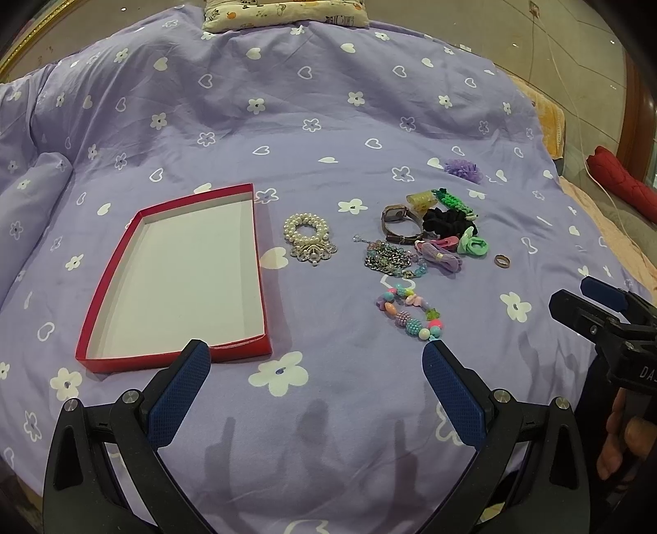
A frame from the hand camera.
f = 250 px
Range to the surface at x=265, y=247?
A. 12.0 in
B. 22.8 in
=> A
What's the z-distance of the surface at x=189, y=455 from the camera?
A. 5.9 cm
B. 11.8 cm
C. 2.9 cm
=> B
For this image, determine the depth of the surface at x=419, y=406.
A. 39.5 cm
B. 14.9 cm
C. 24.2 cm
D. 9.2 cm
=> B
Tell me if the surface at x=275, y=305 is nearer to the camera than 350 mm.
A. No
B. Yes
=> B
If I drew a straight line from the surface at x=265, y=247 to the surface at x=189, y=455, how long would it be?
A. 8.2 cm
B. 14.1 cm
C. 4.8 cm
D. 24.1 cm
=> D
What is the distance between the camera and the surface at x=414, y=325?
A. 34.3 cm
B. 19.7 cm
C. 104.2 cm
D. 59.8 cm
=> B
